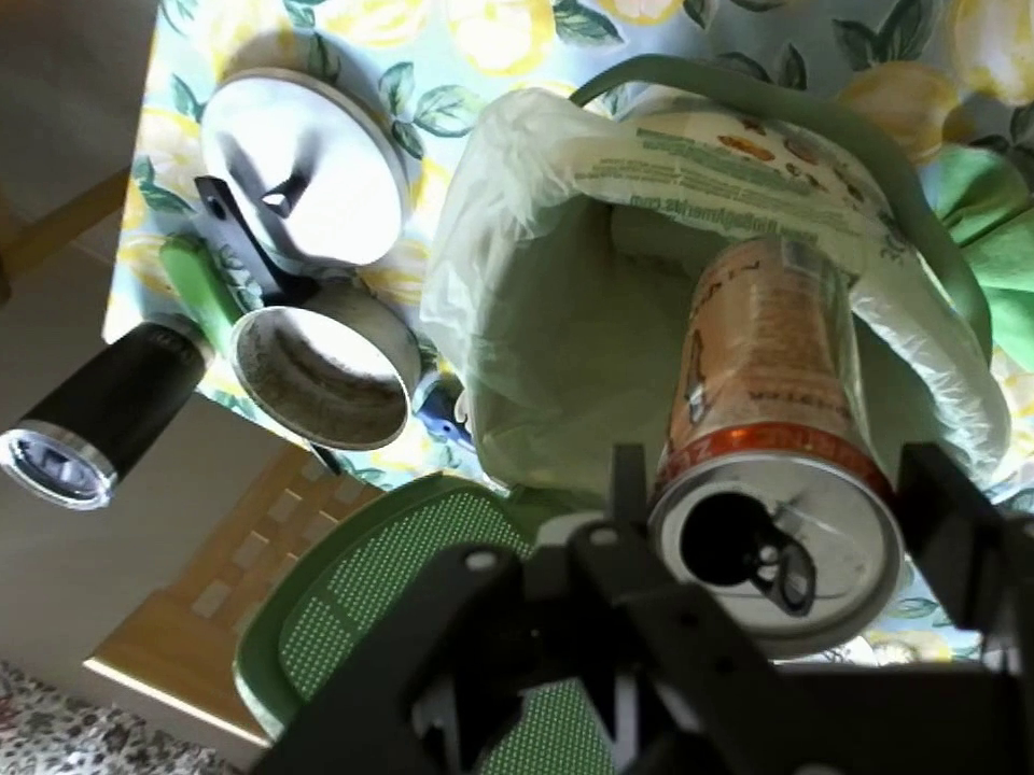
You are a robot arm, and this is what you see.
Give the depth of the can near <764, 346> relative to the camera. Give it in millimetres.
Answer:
About 186 mm.
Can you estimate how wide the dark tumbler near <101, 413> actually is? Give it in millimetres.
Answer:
About 90 mm.
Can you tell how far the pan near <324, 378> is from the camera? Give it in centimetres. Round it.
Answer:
About 77 cm.
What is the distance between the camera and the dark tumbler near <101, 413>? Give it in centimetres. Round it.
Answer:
About 67 cm.
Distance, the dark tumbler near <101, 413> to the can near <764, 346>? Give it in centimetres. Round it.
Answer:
About 69 cm.
